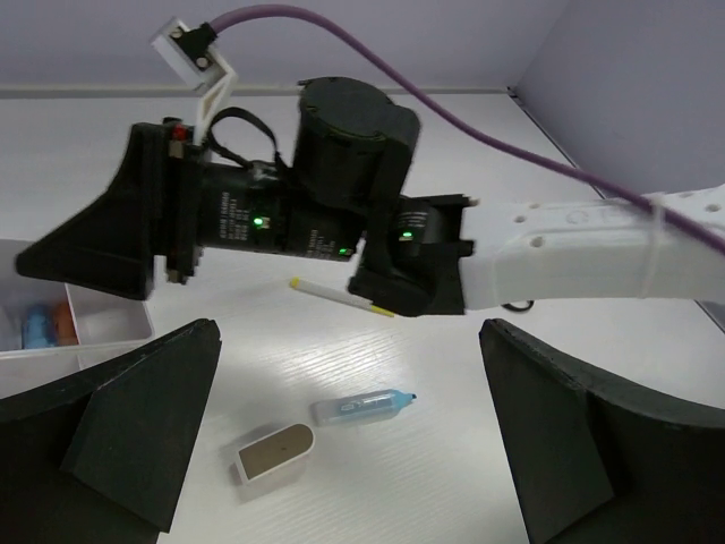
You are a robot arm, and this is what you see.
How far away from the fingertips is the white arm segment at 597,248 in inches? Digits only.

6.9

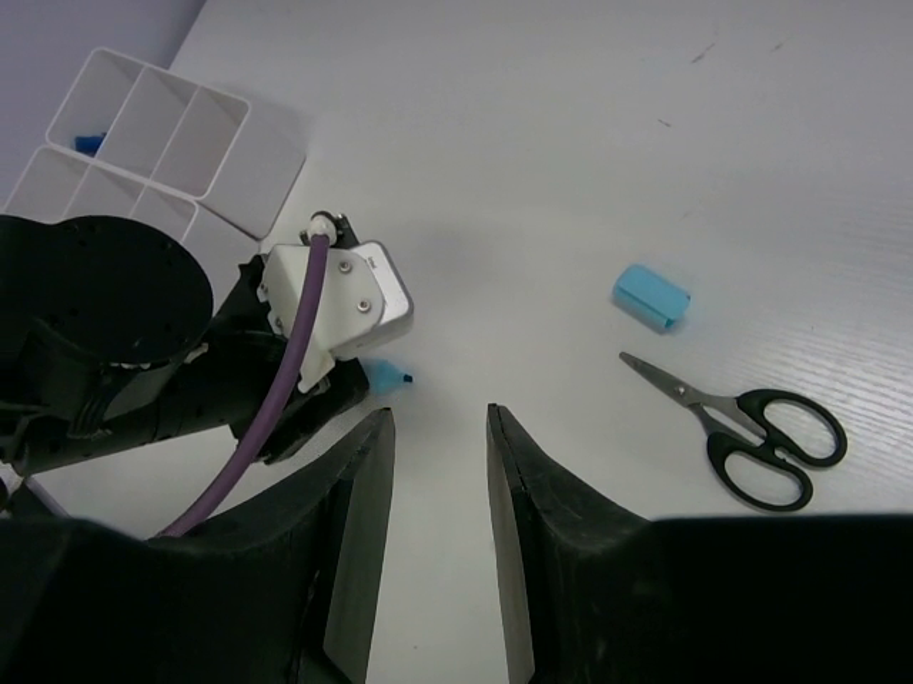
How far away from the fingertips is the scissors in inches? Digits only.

8.0

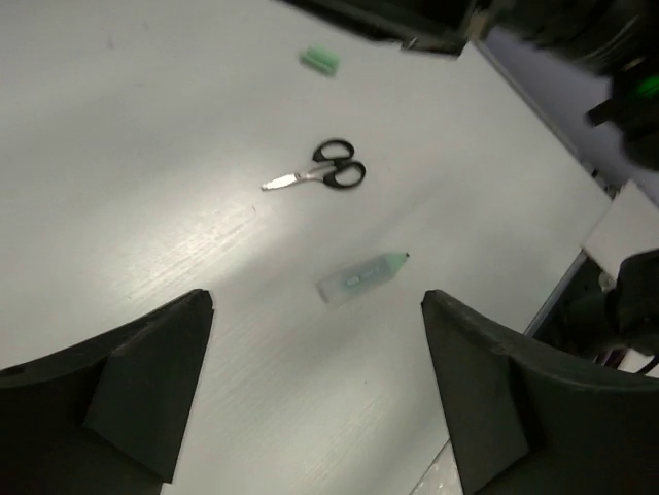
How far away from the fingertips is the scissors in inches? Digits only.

12.2

